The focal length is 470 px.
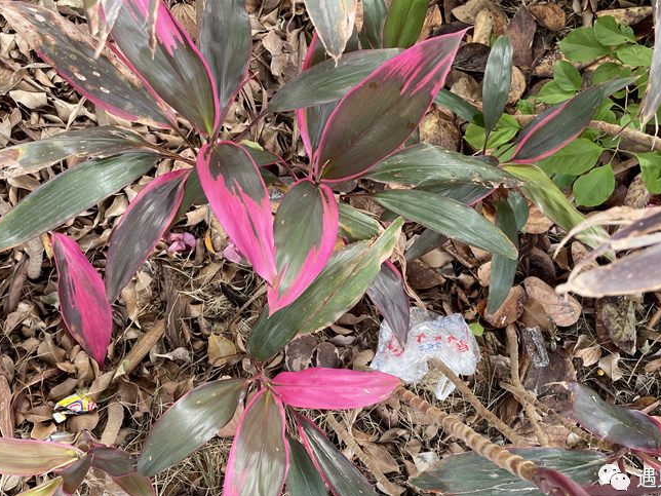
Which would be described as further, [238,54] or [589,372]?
[589,372]

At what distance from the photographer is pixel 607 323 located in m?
1.11

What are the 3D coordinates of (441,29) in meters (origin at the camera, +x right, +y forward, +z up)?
(0.28, 1.16, 0.55)

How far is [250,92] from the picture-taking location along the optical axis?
43.8 inches

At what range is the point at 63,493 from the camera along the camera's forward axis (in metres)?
0.70

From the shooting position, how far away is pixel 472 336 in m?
1.10

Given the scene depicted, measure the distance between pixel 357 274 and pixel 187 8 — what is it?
0.85 m

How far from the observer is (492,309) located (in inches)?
33.3

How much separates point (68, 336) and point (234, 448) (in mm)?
664

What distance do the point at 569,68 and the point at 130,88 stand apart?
2.57 feet

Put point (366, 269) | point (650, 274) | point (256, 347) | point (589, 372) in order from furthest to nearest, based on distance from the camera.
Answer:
1. point (589, 372)
2. point (256, 347)
3. point (366, 269)
4. point (650, 274)

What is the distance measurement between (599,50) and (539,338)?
2.10ft

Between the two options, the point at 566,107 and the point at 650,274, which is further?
the point at 566,107

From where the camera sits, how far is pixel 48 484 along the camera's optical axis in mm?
749

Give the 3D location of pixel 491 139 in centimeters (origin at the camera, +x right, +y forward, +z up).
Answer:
(33, 96, 22)

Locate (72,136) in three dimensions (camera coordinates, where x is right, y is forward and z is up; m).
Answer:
(-0.33, 0.61, 0.15)

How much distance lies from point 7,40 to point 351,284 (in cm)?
101

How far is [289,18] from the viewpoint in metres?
1.17

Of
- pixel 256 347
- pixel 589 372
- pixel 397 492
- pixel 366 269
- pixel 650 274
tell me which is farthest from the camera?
pixel 589 372

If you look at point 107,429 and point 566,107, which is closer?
point 566,107

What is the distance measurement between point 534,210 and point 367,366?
533 millimetres

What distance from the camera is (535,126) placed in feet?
2.49

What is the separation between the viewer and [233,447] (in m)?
0.63
